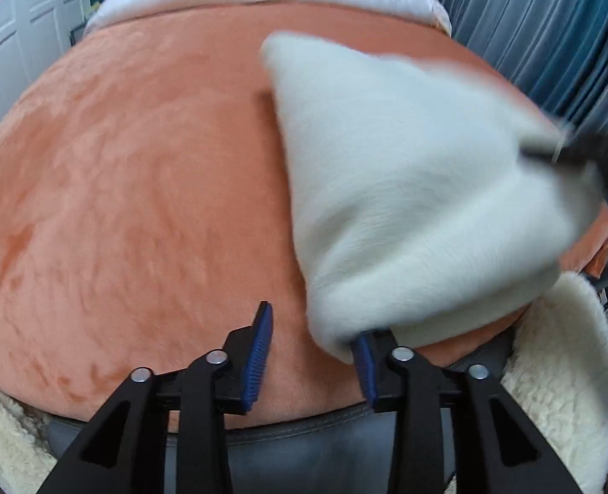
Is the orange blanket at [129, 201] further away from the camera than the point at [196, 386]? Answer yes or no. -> yes
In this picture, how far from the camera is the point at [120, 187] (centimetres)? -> 17.2 cm, roughly.
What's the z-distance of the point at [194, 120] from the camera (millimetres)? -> Looks like 223 mm.
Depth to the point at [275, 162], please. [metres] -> Roughly 0.205 m from the viewpoint.
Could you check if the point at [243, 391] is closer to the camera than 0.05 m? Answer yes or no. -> no
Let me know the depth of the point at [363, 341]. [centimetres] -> Depth: 9.1 cm.
